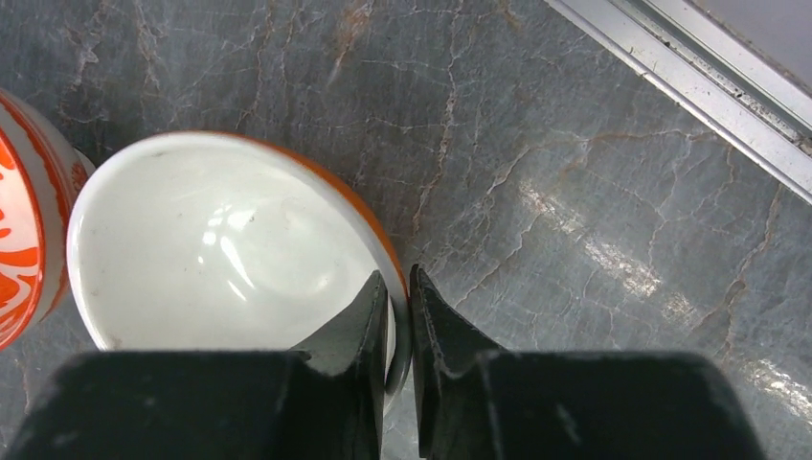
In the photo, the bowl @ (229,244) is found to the left of the gripper.
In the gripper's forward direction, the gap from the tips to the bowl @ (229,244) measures 0.7 in.
